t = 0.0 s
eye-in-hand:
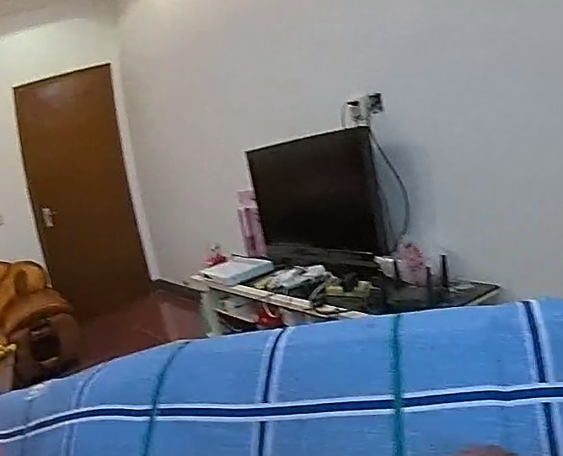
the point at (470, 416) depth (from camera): 23 cm
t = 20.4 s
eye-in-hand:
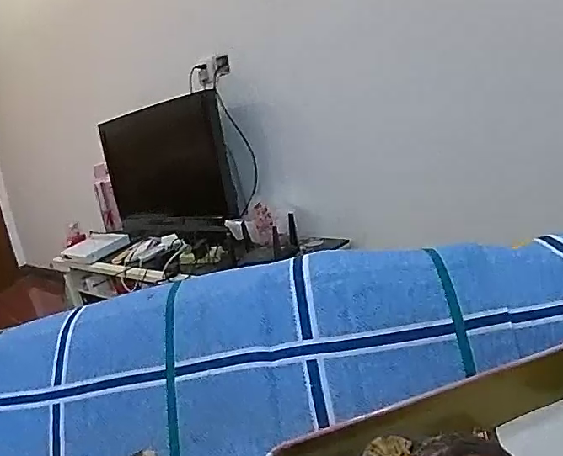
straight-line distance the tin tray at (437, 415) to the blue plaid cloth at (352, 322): 8 cm
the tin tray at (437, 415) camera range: 19 cm
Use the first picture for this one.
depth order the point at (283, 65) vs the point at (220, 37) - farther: the point at (220, 37)
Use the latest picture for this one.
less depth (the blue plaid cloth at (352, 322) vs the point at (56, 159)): the blue plaid cloth at (352, 322)
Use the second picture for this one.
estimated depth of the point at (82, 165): 272 cm
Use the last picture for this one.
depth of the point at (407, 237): 143 cm
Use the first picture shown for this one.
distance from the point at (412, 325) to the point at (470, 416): 7 cm
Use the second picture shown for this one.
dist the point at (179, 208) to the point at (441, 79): 107 cm
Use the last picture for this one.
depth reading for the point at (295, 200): 168 cm
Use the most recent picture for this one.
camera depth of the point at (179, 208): 193 cm
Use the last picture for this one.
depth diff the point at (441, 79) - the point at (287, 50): -32 cm
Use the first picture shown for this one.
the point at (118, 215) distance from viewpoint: 439 cm
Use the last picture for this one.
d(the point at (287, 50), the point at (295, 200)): 48 cm
